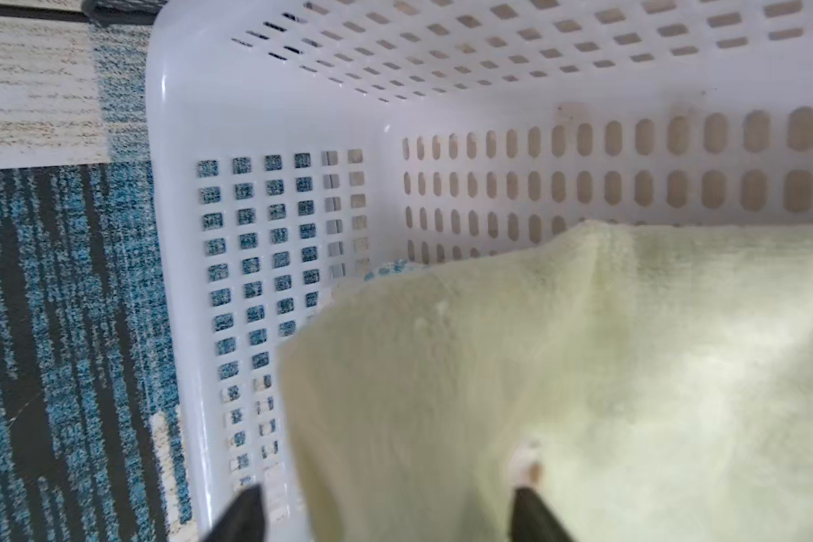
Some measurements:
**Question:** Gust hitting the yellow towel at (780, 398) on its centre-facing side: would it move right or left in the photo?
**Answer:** Right.

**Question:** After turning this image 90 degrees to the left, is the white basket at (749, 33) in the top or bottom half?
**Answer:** Top.

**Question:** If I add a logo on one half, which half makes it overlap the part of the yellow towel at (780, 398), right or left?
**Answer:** Right.

